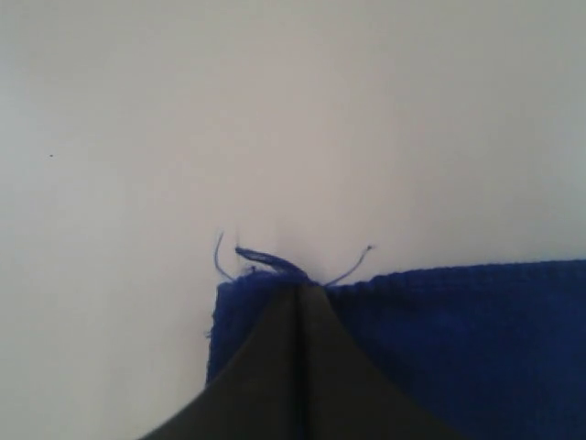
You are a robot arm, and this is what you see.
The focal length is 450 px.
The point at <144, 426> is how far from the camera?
12.4 cm.
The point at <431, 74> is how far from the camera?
16.7 cm.
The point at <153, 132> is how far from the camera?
17.0 cm.
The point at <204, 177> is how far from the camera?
15.8 cm.
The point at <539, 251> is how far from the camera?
13.4 cm.
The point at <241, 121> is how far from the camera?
16.8 cm.
